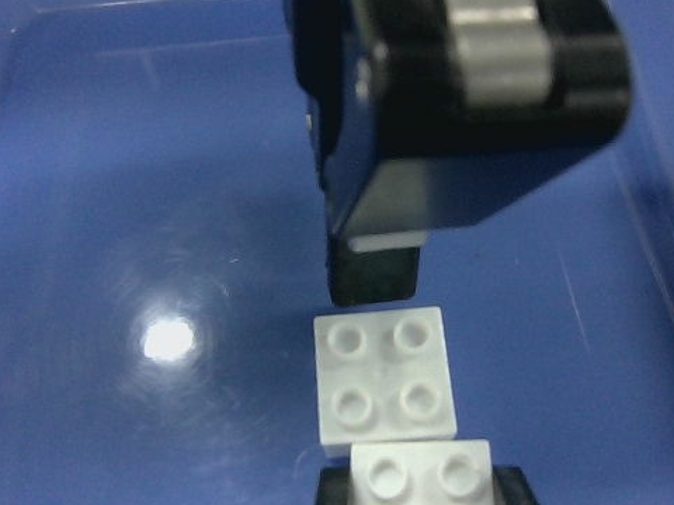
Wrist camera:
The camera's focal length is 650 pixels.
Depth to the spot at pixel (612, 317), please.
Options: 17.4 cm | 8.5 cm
17.4 cm
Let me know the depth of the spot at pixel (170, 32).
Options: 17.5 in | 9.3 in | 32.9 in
9.3 in
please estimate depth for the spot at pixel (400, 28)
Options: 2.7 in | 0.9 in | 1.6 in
2.7 in
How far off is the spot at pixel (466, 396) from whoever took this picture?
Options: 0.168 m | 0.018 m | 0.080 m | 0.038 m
0.168 m
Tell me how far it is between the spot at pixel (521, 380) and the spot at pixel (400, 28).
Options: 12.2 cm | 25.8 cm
12.2 cm
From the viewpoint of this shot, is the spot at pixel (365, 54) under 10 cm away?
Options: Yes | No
Yes
